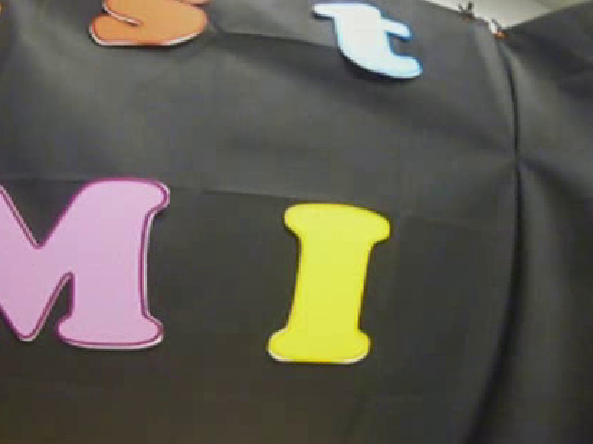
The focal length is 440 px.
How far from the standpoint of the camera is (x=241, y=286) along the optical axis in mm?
616

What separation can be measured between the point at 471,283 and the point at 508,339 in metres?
0.148

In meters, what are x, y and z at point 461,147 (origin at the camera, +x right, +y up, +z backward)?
(0.302, 0.179, -0.742)

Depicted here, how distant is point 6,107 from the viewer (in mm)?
534

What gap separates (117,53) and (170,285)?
0.434 metres

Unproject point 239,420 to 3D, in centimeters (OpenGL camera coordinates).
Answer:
(-8.5, -35.0, -61.4)

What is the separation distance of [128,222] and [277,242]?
21.2 cm

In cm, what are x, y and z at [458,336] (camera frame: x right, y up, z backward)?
(30.0, -21.1, -72.6)

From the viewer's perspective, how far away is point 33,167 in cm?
53.7

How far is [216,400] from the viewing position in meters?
0.603

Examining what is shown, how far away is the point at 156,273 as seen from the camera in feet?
1.914

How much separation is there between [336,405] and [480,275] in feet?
1.229

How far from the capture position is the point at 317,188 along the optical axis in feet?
2.153

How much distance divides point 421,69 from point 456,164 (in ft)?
0.713

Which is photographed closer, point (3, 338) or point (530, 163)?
point (3, 338)

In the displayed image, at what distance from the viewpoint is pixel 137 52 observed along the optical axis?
1.965 feet

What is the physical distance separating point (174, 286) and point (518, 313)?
2.007 ft

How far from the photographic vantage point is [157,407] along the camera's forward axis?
0.578m

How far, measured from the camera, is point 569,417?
0.593m
